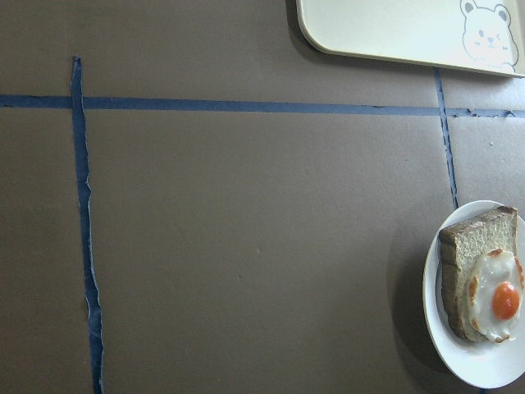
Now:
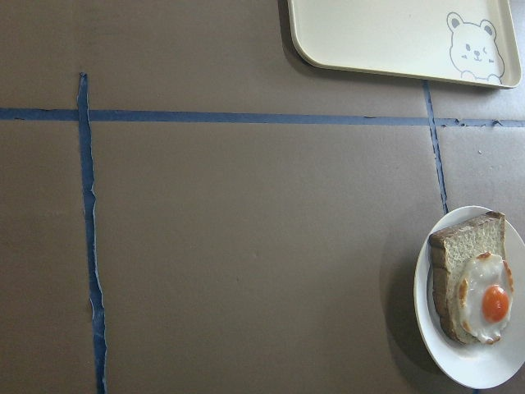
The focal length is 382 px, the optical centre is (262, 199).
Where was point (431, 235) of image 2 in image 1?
[441, 231]
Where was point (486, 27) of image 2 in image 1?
[501, 12]
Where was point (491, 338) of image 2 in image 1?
[500, 336]
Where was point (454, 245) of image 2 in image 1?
[464, 241]
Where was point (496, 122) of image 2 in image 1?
[509, 113]
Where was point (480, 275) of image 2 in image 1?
[491, 272]
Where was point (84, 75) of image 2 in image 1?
[78, 60]
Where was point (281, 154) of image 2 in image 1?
[286, 145]
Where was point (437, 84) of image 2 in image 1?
[449, 72]
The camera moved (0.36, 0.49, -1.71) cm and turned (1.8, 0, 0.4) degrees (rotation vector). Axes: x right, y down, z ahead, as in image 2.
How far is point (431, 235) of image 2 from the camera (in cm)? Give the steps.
Same point in image 1: (441, 231)
Lens distortion: small
Without the rotation = (441, 231) rotated by (-1.8, 0, -0.4) degrees = (442, 242)
Shift in x = 442 - 431 = 11 px
Pixels from centre = 442 - 262 = 180 px
Depth = (focal length * move right - pixels from centre * move ahead) / shift = (382 * 0.36 - 180 * (-1.71)) / 11 = (137.52 - (-307.8)) / 11 = 445.32 / 11 = 40.5 cm
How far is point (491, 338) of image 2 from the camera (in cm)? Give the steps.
Same point in image 1: (500, 336)
Lens distortion: small
Without the rotation = (500, 336) rotated by (-1.8, 0, -0.4) degrees = (504, 348)
Shift in x = 504 - 491 = 13 px
Pixels from centre = 504 - 262 = 242 px
Depth = (focal length * move right - pixels from centre * move ahead) / shift = (382 * 0.36 - 242 * (-1.71)) / 13 = (137.52 - (-413.82)) / 13 = 551.34 / 13 = 42.4 cm
